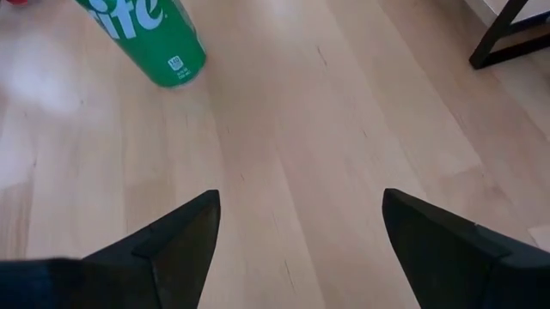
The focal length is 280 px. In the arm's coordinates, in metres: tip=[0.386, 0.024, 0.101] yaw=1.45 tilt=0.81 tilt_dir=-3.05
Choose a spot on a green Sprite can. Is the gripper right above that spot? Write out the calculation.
Green Sprite can: pixel (148, 25)
Spot straight below the gripper: (320, 238)
Offset right in the image: about -0.118 m
Offset up in the image: about 0.154 m
Image right, in the arm's axes = (cos(yaw), sin(yaw)) = (cos(1.45), sin(1.45)) = (0.121, 0.993)
Image up, in the arm's axes = (-sin(yaw), cos(yaw)) = (-0.993, 0.121)
Move = offset right * image right + offset up * image up = -0.118 * (0.121, 0.993) + 0.154 * (-0.993, 0.121) = (-0.167, -0.099) m
Goal = tip + move = (0.386, 0.024) + (-0.167, -0.099) = (0.219, -0.075) m
Distance to move = sqrt((-0.167)^2 + (-0.099)^2) = 0.194 m
Lined up (within 0.02 m)? 0.194 >= 0.02, so no
